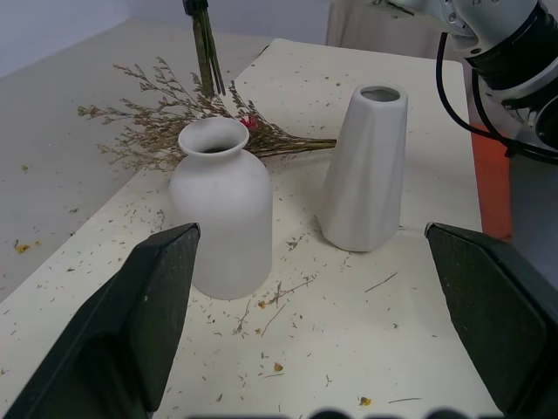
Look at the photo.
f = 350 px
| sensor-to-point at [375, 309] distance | 28.7 centimetres. |
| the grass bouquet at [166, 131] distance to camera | 34.8 centimetres. |
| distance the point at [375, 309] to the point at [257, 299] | 9.9 centimetres. |
